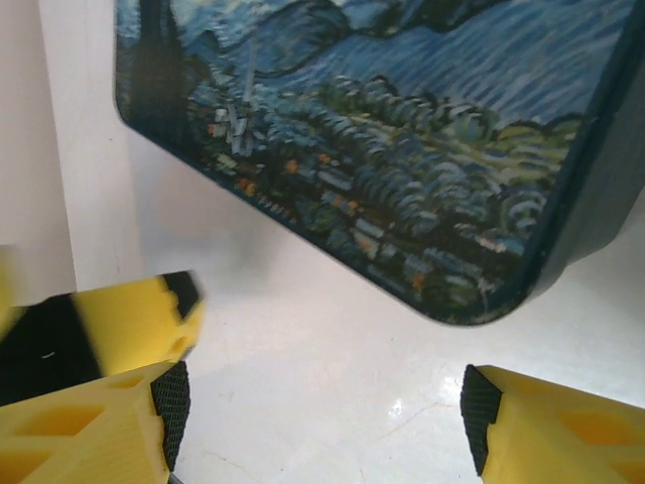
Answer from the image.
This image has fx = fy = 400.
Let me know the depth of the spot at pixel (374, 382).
Somewhere near 6.9 in.

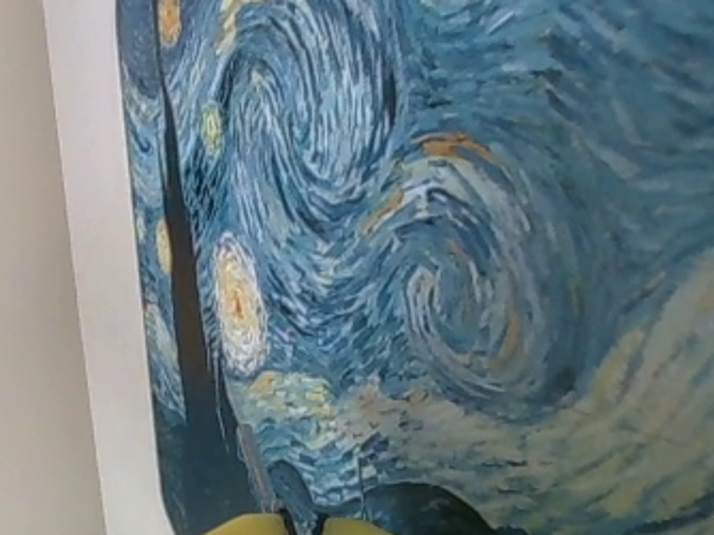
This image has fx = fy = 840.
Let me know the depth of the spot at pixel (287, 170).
Somewhere near 5.2 in.

